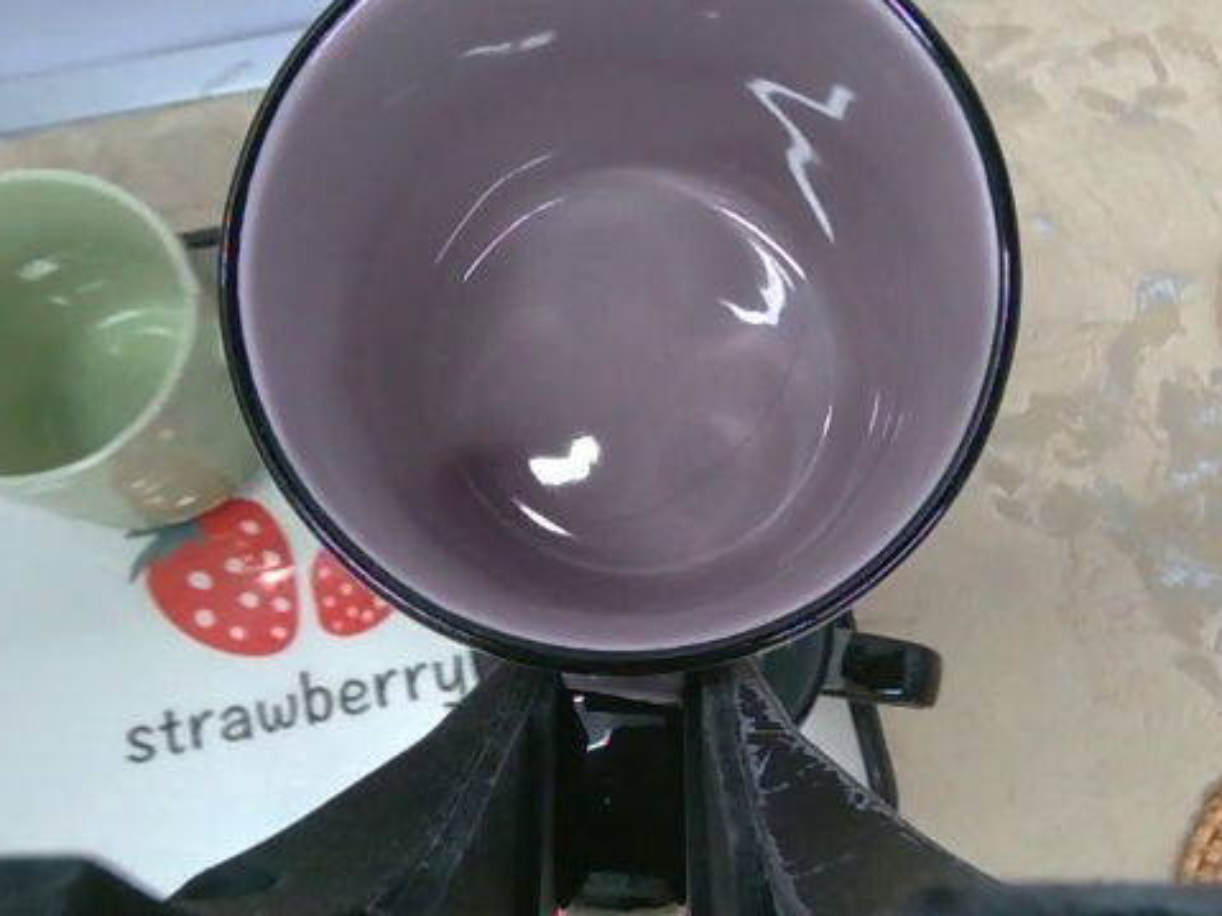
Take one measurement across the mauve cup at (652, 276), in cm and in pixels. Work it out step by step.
Physical size ≈ 8.5 cm
Edge pixels: (223, 276), (1016, 276)
Size in pixels = 1016 − 223 = 793 px
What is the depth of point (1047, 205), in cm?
39.9
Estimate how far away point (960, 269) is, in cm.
12.7
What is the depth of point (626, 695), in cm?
13.0
